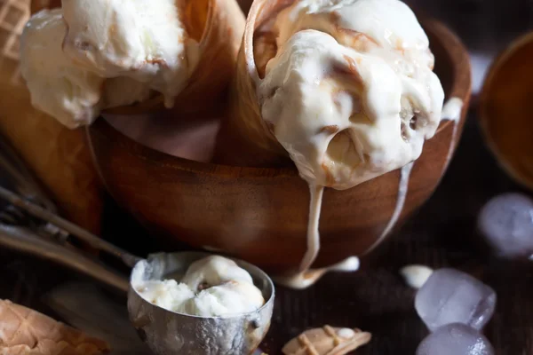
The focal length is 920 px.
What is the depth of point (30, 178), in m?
0.414
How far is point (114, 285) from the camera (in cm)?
37.2
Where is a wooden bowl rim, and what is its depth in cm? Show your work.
Position in the image: (267, 173)
Endpoints: (94, 154), (470, 67)
Size in pixels = √((470 − 94)² + (154 − 67)²) = 386 px
Real size ≈ 14.8 cm
Distance = focal length × real size ÷ size in pixels = 920 × 14.8 ÷ 386 = 35.3 cm
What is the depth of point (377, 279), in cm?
39.0
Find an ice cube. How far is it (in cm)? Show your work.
Position in the image: (455, 300)
Endpoints: (416, 297), (495, 303)
Size in pixels = √((495 − 416)² + (303 − 297)²) = 79 px
Real size ≈ 3.2 cm
Distance = focal length × real size ÷ size in pixels = 920 × 3.2 ÷ 79 = 37.3 cm
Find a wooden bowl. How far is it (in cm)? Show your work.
Position in the image: (272, 194)
Endpoints: (128, 210), (448, 157)
Size in pixels = √((448 − 128)² + (210 − 157)²) = 324 px
Real size ≈ 12.3 cm
Distance = focal length × real size ÷ size in pixels = 920 × 12.3 ÷ 324 = 34.9 cm
